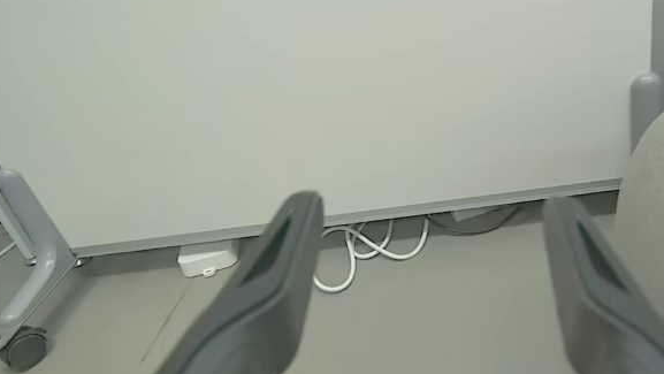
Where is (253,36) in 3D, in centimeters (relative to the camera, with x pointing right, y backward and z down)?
(-9.8, -74.5, -19.2)

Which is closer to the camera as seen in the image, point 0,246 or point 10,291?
point 10,291

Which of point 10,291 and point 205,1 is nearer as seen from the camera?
point 205,1

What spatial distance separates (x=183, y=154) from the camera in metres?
0.873

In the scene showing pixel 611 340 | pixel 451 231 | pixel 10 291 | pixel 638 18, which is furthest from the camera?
pixel 10 291

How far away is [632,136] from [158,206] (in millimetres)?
720

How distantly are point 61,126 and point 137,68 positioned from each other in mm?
166

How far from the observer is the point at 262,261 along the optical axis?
0.092 meters

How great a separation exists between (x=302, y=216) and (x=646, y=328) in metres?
0.057

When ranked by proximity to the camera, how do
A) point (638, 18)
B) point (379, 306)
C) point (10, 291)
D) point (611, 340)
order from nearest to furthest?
point (611, 340) < point (638, 18) < point (379, 306) < point (10, 291)

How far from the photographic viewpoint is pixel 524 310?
2.352 ft

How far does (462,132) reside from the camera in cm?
76.8

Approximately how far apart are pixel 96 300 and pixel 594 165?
82.7 centimetres

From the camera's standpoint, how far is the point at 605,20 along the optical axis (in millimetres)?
641

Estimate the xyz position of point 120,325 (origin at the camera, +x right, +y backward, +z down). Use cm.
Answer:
(-32.2, -93.8, 21.3)

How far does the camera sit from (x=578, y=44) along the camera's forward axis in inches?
26.23

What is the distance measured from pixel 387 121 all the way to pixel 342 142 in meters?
0.074

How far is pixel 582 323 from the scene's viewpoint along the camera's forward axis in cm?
7.5

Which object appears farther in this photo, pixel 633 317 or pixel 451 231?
pixel 451 231

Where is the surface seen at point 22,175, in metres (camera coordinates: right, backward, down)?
(-0.466, -0.948, -0.018)

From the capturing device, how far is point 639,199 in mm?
417

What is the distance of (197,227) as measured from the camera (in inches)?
37.38

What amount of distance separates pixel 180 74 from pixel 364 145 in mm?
262
